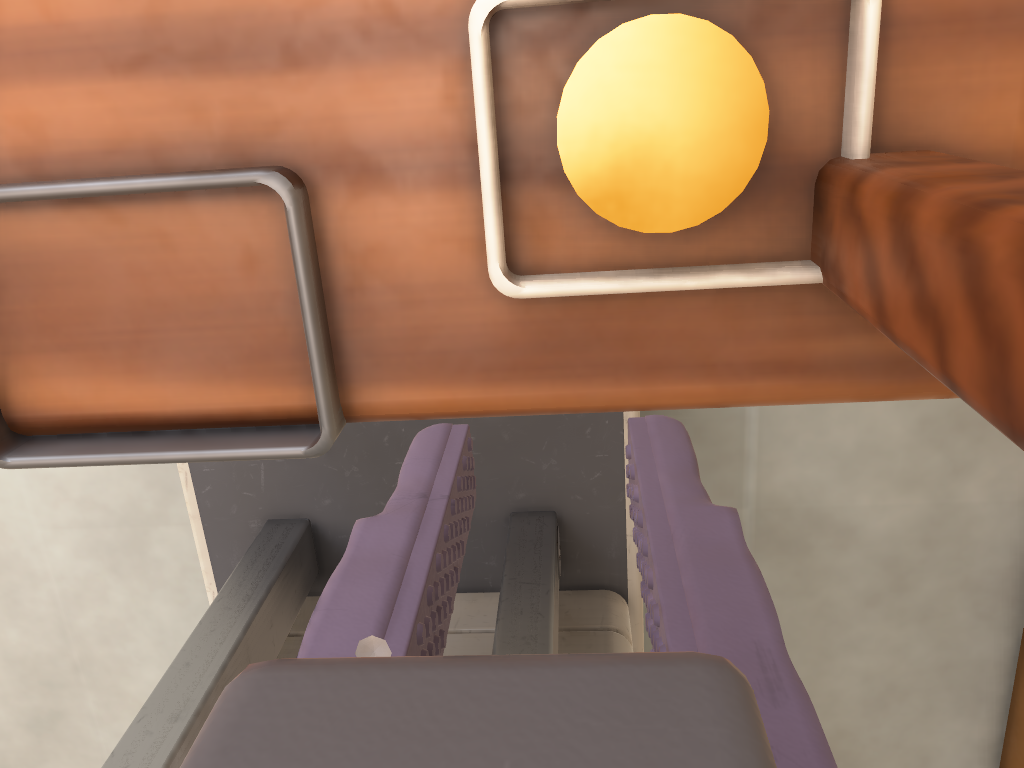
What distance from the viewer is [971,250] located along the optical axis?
0.630ft

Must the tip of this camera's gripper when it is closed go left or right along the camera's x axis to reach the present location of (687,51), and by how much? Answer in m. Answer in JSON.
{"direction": "right", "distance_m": 0.050}

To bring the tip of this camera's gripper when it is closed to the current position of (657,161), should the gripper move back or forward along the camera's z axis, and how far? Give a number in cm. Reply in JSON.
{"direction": "forward", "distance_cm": 11.9}

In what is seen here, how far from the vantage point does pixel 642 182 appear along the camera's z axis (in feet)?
0.95

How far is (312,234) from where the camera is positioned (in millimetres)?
330

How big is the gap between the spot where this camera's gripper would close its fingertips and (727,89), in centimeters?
17.0

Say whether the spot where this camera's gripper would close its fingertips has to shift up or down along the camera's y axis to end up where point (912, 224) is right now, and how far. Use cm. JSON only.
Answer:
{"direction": "up", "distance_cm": 5.8}

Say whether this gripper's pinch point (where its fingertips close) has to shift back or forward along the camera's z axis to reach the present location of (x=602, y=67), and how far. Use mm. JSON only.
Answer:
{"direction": "forward", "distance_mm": 110}

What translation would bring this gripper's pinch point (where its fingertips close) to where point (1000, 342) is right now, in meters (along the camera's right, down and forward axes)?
(0.098, -0.024, 0.012)

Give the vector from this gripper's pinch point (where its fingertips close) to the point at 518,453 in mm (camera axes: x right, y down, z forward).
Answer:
(0, 66, 794)

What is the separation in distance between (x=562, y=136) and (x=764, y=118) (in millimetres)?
68

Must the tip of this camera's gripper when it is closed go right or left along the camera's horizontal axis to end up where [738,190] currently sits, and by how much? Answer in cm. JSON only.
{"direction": "right", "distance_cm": 7.1}

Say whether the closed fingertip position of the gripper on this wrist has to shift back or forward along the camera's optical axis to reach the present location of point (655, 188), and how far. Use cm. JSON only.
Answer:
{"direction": "forward", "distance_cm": 12.2}

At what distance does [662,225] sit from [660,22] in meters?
0.07

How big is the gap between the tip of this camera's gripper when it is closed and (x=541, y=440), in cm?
78.8

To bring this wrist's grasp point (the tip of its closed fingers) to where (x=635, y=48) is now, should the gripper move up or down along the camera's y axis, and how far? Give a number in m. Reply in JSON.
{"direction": "up", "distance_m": 0.126}

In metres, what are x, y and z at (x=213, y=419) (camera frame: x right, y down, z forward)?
(-0.132, 0.016, 0.366)

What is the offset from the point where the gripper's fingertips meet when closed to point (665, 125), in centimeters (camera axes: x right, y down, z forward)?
(4.5, -10.3, 11.5)

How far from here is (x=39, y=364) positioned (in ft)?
1.18
